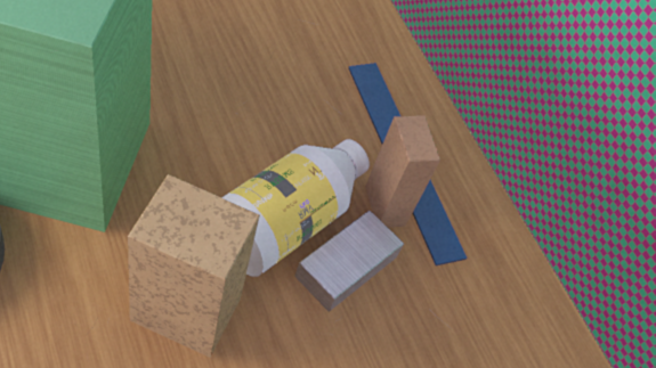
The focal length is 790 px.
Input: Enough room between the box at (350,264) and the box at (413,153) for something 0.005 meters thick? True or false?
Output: True
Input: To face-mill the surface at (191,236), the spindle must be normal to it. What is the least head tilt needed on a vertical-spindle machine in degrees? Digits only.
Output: 0
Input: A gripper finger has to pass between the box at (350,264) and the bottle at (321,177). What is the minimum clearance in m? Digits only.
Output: 0.010
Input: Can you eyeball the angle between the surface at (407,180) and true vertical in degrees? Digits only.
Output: 0
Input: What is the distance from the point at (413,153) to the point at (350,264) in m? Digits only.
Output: 0.094
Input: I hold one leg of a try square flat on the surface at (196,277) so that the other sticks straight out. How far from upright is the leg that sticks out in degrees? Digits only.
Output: 90
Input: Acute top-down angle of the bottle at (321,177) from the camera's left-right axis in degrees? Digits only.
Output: 45
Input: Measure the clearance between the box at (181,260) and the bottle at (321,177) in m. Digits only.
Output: 0.015
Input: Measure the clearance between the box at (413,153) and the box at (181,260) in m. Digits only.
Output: 0.128
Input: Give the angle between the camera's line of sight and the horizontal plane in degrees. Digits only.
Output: 54
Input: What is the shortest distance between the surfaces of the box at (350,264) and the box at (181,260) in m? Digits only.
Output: 0.046
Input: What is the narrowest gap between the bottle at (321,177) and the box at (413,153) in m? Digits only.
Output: 0.005
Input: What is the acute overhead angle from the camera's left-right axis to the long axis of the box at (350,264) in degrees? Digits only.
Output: 44
